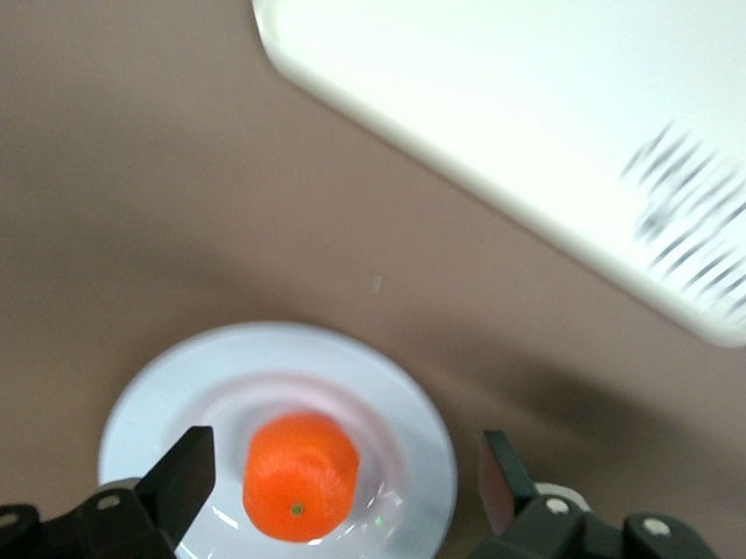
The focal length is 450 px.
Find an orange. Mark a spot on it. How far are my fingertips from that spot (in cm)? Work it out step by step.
Where the fingertips would meet: pixel (348, 455), depth ≈ 16.4 cm
Orange: pixel (300, 478), depth ≈ 25.5 cm
Forward = object depth − fingertip depth = 25.5 − 16.4 = 9.1 cm
Right of the fingertips ≈ -3.3 cm
Down from the fingertips ≈ 4.7 cm
Total distance = √(forward² + right² + down²) = √(9.1² + (-3.3)² + 4.7²) = 10.8 cm
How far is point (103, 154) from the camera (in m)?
0.260
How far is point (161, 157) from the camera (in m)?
0.261
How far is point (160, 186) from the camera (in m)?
0.265
